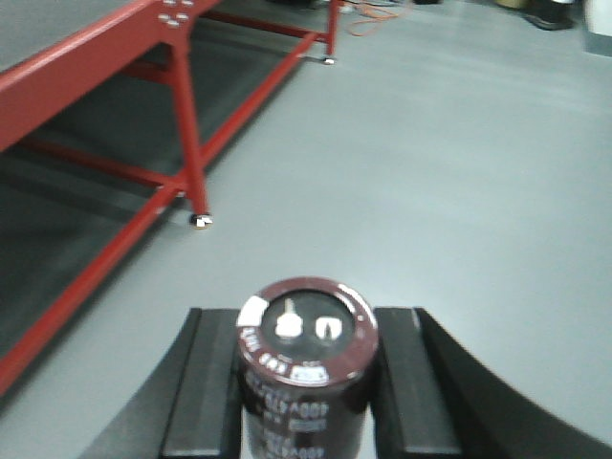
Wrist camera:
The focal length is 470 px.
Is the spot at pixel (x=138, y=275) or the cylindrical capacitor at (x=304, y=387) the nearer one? cylindrical capacitor at (x=304, y=387)
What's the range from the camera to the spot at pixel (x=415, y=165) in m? 1.93
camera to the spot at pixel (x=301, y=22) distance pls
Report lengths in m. 2.95
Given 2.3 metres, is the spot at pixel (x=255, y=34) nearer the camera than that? no
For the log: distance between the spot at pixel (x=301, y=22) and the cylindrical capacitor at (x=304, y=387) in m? 3.11
